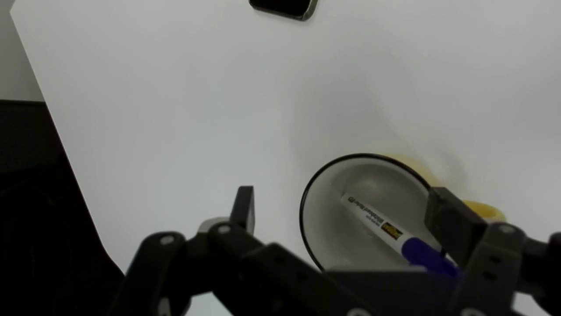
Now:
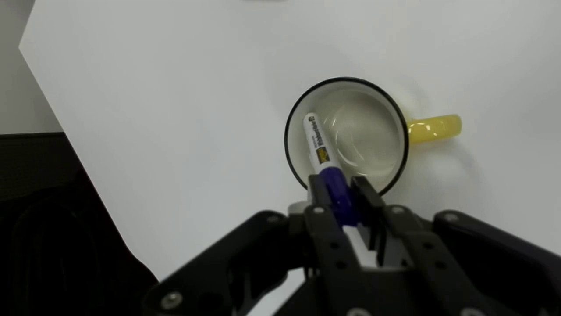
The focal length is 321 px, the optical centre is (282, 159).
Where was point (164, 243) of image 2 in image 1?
hidden
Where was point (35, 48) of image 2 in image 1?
[24, 16]
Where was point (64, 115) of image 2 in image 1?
[48, 95]
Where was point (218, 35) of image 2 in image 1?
[225, 47]
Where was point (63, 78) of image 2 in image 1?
[51, 55]
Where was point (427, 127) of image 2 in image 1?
hidden
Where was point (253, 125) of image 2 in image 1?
[249, 151]
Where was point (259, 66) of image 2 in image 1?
[265, 90]
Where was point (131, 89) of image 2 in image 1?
[123, 83]
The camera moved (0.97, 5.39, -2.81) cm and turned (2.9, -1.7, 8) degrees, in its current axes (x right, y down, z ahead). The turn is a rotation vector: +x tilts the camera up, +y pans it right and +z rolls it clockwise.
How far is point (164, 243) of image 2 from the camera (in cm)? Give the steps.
Match in image 1: hidden, so can't triangulate
Depth by eye ≈ 48.9 cm
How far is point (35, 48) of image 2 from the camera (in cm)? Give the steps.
Match in image 1: (24, 16)
Lens distortion: small
Corrected for the turn = (24, 16) rotated by (-2.9, 1.7, -8) degrees = (28, 73)
Shift in y = 73 - 48 = 25 px
Pixels from centre = 73 - 159 = -86 px
Depth = (focal length × move down - pixels from centre × move ahead) / shift = (321 × 5.39 - (-86) × (-2.81)) / 25 = (1730.19 - 241.66) / 25 = 1488.53 / 25 = 59.5 cm
